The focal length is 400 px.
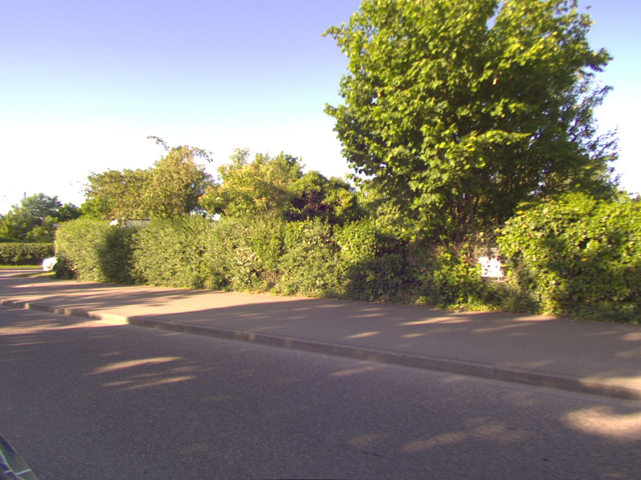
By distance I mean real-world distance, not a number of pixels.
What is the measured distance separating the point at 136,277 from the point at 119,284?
29.6 inches

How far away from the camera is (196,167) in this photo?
38.2ft

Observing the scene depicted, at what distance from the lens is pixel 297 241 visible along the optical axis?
406 inches

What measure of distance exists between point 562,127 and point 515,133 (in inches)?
109

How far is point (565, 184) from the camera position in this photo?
943 cm

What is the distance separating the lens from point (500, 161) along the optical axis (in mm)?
8271

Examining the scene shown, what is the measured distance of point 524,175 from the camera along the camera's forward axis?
32.2 ft

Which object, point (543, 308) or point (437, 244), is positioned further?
point (437, 244)

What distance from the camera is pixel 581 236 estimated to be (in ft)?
23.2

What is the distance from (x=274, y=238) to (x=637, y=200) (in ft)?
24.1

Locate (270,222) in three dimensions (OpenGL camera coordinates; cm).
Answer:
(-137, 47, -1077)

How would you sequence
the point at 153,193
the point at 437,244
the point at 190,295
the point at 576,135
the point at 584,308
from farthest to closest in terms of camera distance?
the point at 153,193
the point at 190,295
the point at 437,244
the point at 576,135
the point at 584,308

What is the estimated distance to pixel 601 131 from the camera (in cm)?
1037

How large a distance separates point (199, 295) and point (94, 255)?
24.4 feet

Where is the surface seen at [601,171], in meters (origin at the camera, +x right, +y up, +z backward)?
(6.15, 1.47, -8.96)

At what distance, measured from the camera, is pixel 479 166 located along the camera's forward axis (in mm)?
7389

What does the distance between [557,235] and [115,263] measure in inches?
519

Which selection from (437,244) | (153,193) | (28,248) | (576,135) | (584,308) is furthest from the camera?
(28,248)

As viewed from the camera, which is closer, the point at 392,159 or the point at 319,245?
the point at 392,159

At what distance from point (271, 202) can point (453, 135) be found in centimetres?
627

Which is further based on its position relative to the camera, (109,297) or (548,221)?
(109,297)

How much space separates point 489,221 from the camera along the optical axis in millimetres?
10015

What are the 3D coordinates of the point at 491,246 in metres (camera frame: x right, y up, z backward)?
(4.34, -0.16, -10.33)
